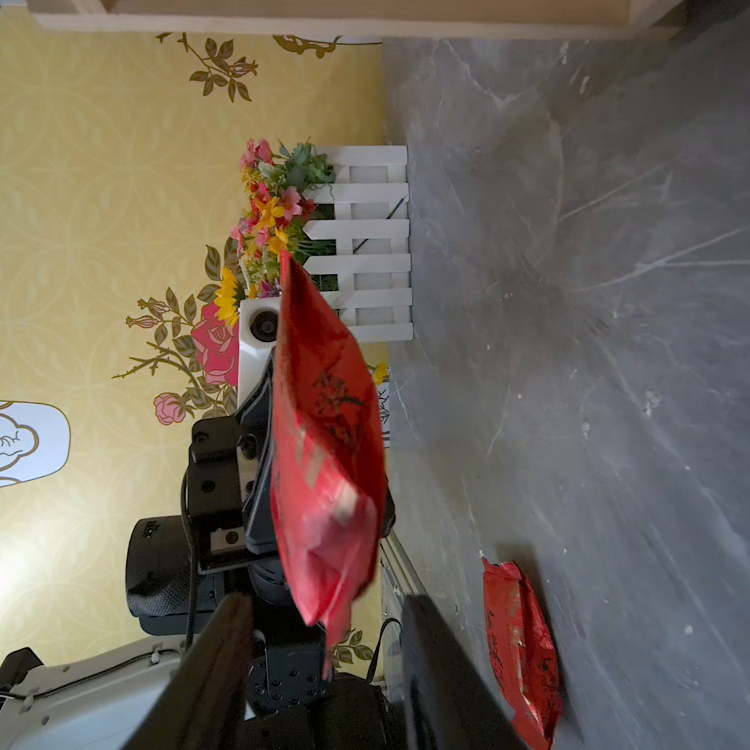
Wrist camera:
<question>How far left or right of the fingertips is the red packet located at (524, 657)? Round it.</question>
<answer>5 in to the right</answer>
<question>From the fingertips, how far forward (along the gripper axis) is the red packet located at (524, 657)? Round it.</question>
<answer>4 in</answer>
